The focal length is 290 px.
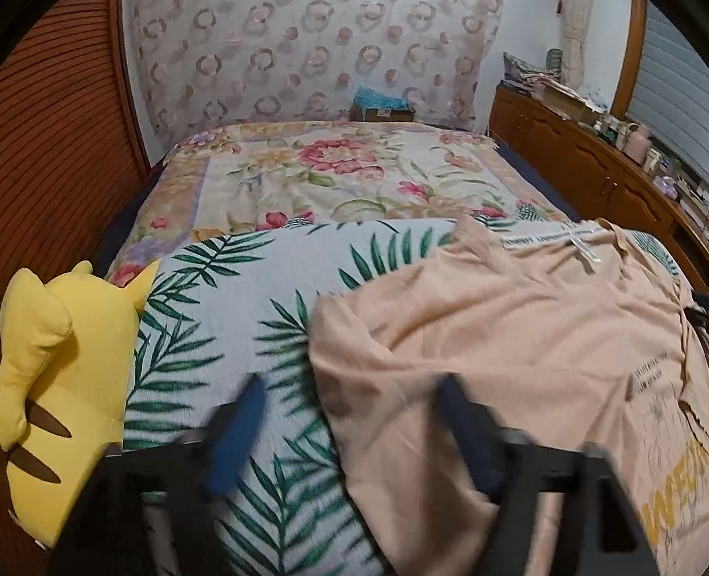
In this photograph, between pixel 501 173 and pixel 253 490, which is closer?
pixel 253 490

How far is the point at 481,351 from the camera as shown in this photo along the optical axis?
0.135 m

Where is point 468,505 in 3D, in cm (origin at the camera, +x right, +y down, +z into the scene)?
(4.1, 7.7, 7.9)

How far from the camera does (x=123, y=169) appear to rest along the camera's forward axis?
62.0 centimetres

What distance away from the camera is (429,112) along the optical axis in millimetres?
1630

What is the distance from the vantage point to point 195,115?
1340mm

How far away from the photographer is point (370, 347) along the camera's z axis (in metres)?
0.112

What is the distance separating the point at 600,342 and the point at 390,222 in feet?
0.564

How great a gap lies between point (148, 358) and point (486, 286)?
0.633 ft

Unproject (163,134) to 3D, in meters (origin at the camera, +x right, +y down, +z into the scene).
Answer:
(-1.153, -0.956, 1.346)

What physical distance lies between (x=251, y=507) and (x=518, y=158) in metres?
1.445

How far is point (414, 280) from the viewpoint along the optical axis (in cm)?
15.3

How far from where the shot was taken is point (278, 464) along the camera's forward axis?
0.334 ft

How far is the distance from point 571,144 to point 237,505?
1.834m

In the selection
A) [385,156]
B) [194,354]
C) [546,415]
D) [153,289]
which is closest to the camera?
[546,415]

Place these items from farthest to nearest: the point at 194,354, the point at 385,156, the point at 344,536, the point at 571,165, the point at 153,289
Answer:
the point at 571,165 > the point at 385,156 > the point at 153,289 > the point at 194,354 > the point at 344,536

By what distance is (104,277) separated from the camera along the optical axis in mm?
404

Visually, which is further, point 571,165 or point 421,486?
point 571,165

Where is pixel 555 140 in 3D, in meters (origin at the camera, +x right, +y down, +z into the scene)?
(1.139, -0.859, 1.242)

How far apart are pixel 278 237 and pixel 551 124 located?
183.3 cm

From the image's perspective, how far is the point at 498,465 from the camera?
0.062 m

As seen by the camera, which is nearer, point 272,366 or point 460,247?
point 272,366

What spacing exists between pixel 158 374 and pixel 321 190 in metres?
0.635
